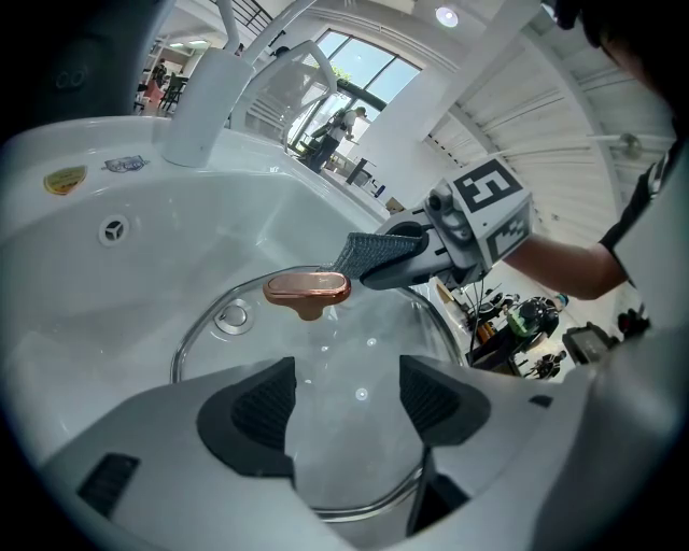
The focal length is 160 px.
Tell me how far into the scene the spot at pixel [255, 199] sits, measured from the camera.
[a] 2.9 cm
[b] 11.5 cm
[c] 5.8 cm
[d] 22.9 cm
d
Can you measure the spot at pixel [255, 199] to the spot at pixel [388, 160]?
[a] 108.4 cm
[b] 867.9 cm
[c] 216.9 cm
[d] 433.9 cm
d
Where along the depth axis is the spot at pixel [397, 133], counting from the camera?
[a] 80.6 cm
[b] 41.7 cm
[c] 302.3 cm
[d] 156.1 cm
c
